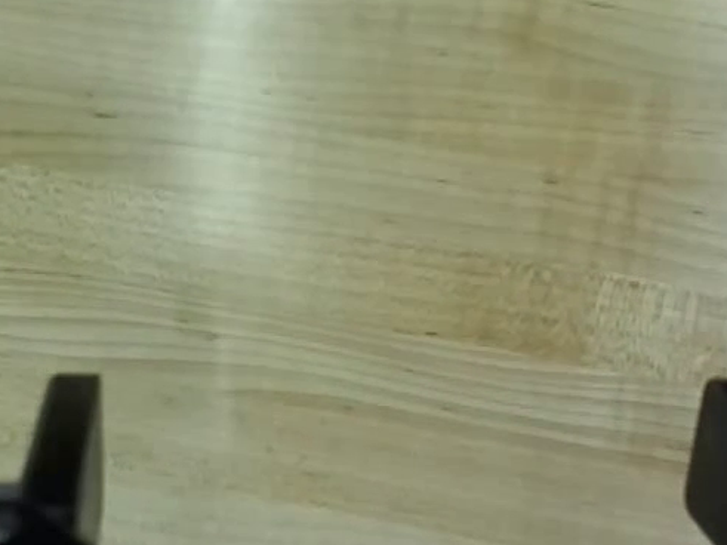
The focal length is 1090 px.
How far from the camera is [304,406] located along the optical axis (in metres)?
0.305

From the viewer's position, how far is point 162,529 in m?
0.302

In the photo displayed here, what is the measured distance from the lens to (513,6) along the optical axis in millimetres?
309

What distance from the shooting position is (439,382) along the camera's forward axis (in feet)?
1.009

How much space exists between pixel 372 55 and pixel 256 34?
0.107 ft

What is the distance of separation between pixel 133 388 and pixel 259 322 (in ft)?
0.133

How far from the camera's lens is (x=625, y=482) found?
0.310 meters

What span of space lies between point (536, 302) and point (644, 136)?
2.11 inches

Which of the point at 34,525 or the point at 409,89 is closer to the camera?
the point at 34,525

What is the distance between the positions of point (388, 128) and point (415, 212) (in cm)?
2.5

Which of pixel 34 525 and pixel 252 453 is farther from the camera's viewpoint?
pixel 252 453

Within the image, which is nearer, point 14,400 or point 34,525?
point 34,525

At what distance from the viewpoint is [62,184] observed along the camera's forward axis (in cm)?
30.0

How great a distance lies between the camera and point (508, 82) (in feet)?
1.013

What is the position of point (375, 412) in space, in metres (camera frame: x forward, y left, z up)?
(0.306, -0.003, -0.039)

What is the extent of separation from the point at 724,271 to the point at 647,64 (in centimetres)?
6.0

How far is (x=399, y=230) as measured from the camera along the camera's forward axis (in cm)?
30.7

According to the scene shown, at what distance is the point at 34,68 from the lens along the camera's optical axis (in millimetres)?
299

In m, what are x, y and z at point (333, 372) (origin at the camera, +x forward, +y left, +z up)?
(0.306, 0.009, -0.028)

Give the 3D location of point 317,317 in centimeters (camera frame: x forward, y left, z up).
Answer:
(30.5, 1.3, -1.3)

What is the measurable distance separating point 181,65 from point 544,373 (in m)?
0.132
